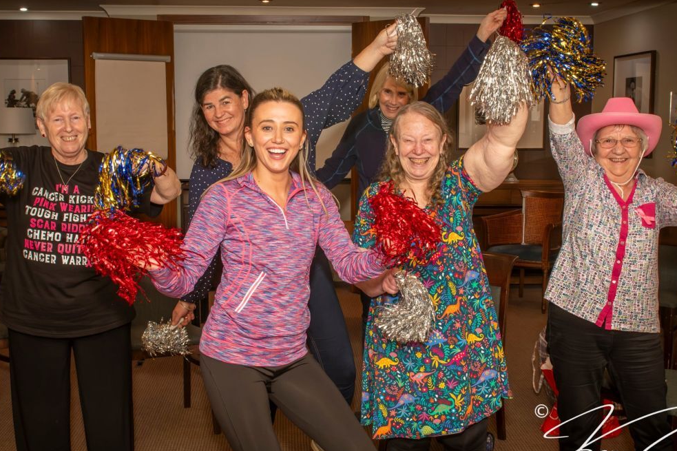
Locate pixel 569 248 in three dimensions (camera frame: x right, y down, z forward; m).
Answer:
(0.81, 0.08, 2.59)

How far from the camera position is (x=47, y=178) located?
242cm

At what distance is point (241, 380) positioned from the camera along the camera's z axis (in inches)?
78.6

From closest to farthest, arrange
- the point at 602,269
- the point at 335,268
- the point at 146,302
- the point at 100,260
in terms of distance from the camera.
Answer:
1. the point at 100,260
2. the point at 335,268
3. the point at 602,269
4. the point at 146,302

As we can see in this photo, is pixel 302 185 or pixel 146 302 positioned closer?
pixel 302 185

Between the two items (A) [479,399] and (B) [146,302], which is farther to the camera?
(B) [146,302]

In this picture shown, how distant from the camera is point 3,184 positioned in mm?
2329

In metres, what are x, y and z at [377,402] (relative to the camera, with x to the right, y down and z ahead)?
(0.12, 0.56, 2.32)

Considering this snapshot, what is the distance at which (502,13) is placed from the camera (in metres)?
2.48

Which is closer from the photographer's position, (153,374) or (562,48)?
(562,48)

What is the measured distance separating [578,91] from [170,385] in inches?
125

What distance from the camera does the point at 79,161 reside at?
2.46m

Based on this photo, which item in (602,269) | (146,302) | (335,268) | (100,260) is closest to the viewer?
(100,260)

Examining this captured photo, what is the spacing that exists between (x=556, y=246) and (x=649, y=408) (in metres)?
4.19

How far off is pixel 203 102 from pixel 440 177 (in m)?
1.01

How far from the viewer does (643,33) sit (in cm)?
775

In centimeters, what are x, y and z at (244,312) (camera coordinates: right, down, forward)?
(-26, 24, 203)

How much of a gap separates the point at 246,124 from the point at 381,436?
3.45 feet

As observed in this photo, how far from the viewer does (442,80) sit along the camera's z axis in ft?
9.58

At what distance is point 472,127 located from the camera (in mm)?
8655

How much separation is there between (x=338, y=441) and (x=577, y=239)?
44.6 inches

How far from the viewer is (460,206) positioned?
226 cm

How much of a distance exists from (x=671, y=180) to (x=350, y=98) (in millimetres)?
5477
